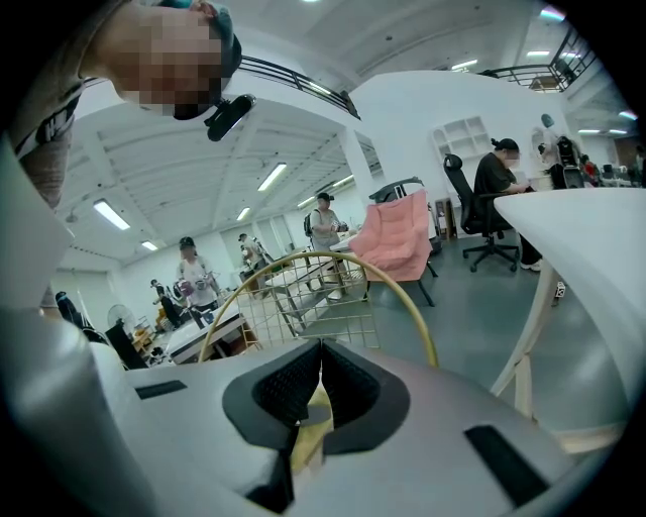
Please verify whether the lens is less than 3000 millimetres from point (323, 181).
nope
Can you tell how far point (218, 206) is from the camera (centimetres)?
346.6 centimetres
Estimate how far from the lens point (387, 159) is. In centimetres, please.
272.8 centimetres
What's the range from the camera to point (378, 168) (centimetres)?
495.9 centimetres
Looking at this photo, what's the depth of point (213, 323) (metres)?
0.375 metres
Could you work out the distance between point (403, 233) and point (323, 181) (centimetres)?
455.5 centimetres
